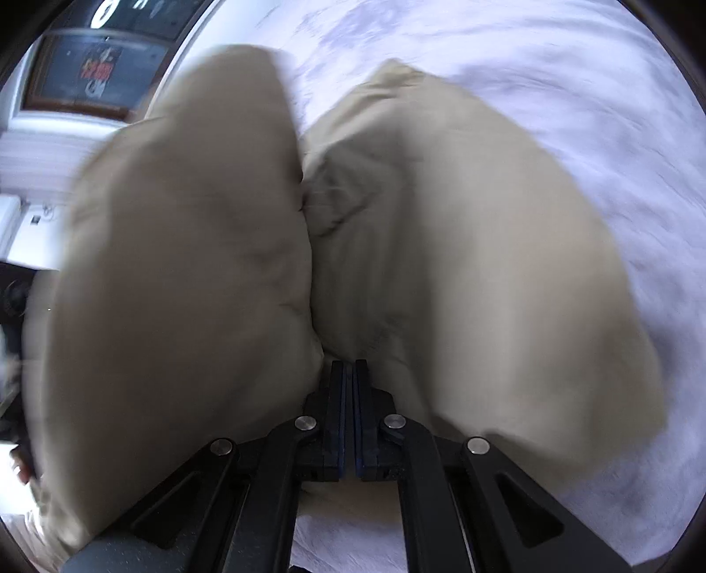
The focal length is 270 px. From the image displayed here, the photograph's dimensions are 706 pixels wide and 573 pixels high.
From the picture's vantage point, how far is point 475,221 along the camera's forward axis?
107 millimetres

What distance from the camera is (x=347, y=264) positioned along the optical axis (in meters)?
0.14

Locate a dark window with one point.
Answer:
(97, 66)

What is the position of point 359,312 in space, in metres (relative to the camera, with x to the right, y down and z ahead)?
(0.007, 0.006, 0.131)

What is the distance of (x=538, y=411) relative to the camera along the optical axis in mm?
81

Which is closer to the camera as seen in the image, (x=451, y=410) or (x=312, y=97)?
(x=451, y=410)

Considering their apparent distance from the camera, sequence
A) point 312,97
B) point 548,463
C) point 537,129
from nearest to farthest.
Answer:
point 548,463, point 537,129, point 312,97

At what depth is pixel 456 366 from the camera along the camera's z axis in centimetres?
10.3

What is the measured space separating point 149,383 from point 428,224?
12.7 cm

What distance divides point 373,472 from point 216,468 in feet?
0.14

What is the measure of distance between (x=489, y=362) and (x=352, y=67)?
0.35 meters

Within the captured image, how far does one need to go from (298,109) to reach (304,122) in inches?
1.79

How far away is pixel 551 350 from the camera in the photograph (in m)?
0.08

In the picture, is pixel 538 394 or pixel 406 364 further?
pixel 406 364

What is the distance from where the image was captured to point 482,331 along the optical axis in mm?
99

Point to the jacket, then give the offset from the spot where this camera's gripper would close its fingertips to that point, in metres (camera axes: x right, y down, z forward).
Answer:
(463, 247), offset (0.050, -0.060, -0.021)

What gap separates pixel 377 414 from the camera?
0.271ft

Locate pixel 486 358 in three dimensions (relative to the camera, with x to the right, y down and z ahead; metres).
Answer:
(0.056, 0.023, 0.096)

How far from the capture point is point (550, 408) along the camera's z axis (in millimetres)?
78
